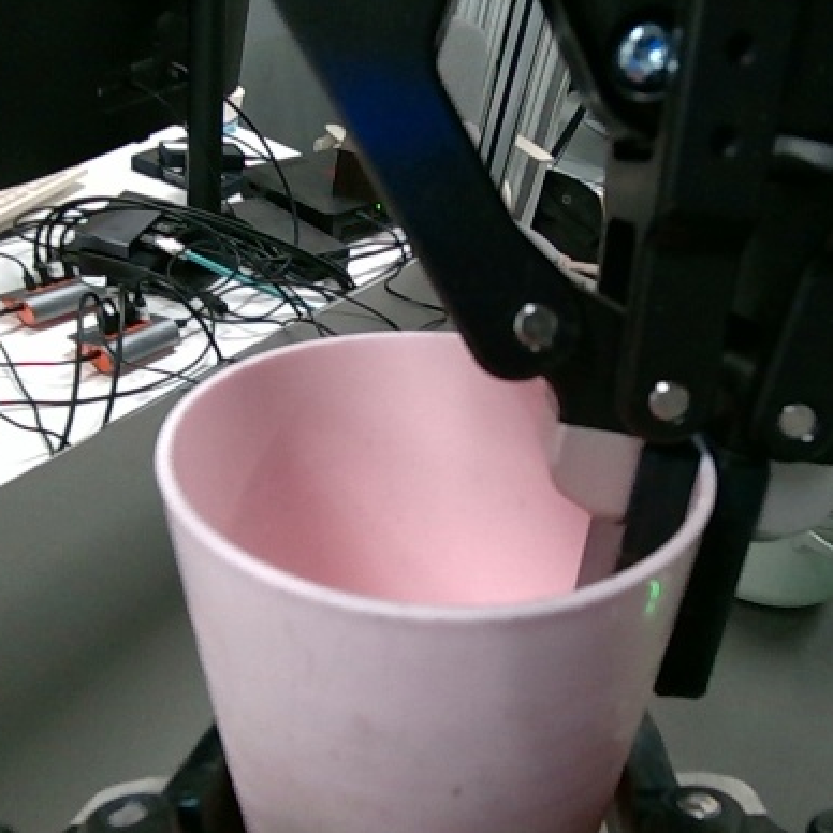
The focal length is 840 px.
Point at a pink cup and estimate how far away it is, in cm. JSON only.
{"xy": [428, 703], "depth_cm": 8.4}
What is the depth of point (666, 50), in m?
0.095
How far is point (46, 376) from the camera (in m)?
0.816
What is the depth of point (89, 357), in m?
0.845
